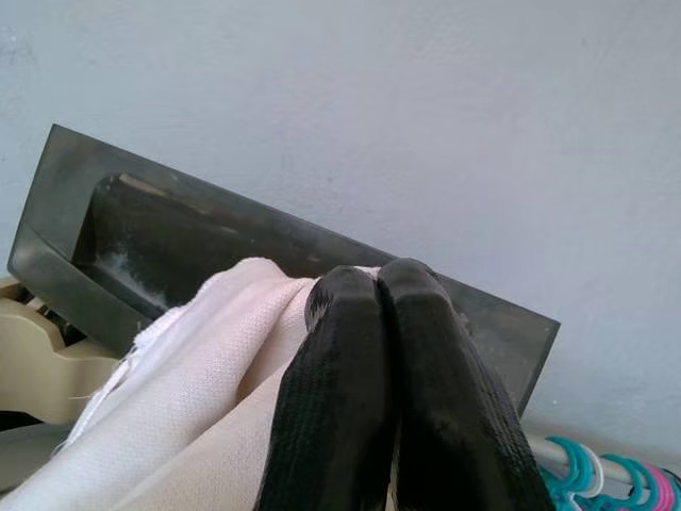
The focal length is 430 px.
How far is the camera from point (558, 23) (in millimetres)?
481

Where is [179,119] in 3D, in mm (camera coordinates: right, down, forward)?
(-202, -161, 538)

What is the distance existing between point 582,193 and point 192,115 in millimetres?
472

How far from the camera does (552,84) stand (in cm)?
48.7

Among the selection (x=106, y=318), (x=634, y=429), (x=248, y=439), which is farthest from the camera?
(x=634, y=429)

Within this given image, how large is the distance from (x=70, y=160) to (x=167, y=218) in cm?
9.5

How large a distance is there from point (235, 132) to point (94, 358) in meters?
0.297

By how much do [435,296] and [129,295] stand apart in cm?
35.8

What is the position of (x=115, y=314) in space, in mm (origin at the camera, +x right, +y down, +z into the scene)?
(-189, 54, 361)

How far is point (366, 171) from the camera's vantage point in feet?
1.706

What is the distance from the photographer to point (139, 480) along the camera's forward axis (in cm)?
8.4

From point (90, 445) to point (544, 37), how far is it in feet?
1.828

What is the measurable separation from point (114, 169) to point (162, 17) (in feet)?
0.890

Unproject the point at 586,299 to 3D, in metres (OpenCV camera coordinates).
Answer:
(0.281, 0.058, 0.494)

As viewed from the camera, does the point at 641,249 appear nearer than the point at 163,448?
No

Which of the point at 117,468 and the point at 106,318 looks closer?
the point at 117,468

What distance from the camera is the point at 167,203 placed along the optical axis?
36.2 centimetres

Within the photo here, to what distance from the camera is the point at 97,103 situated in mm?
548

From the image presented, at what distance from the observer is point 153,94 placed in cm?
53.8

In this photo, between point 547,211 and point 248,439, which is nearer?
point 248,439

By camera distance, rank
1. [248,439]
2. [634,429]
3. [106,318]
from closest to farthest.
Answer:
1. [248,439]
2. [106,318]
3. [634,429]

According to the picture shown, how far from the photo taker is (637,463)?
0.415 m

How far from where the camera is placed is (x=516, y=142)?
497 millimetres
